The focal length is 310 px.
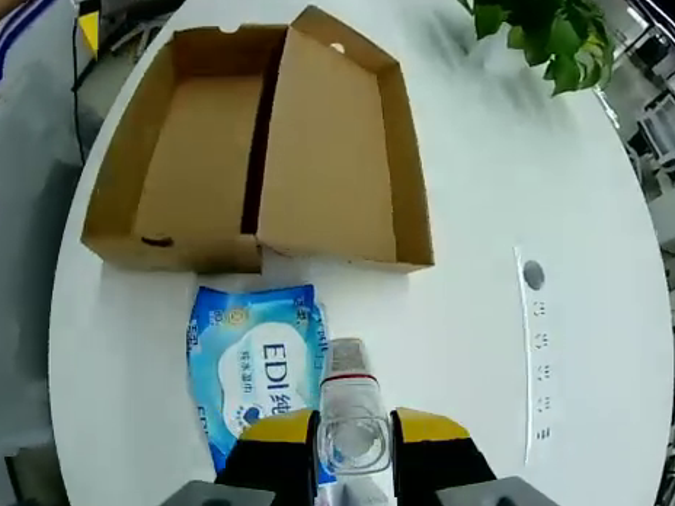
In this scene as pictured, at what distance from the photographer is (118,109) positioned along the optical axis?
1.078ft

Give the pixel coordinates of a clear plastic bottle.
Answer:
(348, 370)

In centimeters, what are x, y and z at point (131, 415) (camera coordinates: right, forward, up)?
(-20.7, 22.0, -15.3)

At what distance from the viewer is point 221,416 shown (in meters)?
0.205

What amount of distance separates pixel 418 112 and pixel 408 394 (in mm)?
367

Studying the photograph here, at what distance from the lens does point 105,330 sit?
9.52 inches

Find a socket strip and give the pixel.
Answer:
[537,355]

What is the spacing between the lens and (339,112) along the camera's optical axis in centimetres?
30.5

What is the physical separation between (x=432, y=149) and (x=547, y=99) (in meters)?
0.429

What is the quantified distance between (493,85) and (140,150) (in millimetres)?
588

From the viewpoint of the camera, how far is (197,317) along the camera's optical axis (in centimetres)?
22.6

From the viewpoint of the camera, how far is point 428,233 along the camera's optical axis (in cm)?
27.9

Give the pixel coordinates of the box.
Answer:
[266,151]

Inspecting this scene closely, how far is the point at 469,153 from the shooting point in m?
0.388

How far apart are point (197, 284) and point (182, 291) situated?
0.055 feet

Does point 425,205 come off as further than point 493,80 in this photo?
No

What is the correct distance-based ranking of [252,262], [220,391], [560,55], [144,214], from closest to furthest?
1. [220,391]
2. [252,262]
3. [144,214]
4. [560,55]

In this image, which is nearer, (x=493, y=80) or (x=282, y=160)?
(x=282, y=160)

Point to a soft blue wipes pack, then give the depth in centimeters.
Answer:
[252,377], 22.0 centimeters

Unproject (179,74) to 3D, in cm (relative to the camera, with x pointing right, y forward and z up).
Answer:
(-22.1, 33.3, 25.1)

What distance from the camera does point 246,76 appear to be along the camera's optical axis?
0.368m
